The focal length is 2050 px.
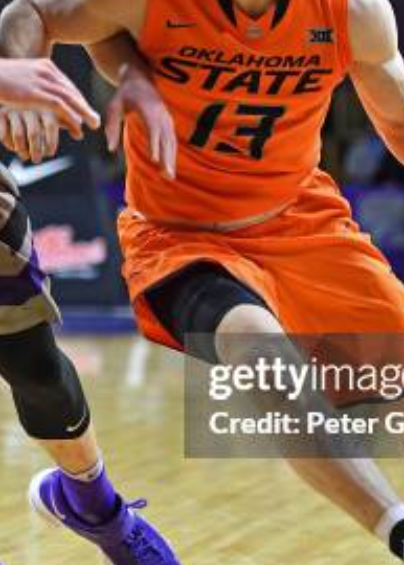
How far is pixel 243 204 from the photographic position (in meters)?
4.74

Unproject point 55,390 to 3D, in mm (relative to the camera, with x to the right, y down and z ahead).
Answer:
(-318, 234, 4479)

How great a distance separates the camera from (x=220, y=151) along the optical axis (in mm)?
4710

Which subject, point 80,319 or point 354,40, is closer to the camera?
point 354,40

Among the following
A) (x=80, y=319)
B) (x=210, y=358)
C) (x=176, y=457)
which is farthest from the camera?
(x=80, y=319)

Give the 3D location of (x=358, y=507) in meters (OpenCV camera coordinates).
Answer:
(0.33, 0.48, 4.35)

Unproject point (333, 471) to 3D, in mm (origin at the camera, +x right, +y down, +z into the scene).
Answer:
(278, 398, 4324)

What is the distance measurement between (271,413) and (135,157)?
0.83 meters

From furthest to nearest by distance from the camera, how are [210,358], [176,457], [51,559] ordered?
[176,457]
[51,559]
[210,358]

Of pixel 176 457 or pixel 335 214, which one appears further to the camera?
pixel 176 457

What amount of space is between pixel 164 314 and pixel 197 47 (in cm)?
61

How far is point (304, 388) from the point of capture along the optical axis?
425cm

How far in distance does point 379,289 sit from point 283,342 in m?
0.49

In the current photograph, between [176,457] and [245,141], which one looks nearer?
[245,141]

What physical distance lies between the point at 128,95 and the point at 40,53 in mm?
254

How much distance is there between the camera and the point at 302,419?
4.24 metres

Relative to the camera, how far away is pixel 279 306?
464cm

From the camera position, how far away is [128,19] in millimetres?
4661

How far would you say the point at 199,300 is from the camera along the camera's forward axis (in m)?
4.44

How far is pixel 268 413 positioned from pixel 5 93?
3.39ft

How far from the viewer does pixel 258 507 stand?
6.23m

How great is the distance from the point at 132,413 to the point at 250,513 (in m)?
2.89

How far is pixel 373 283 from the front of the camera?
184 inches
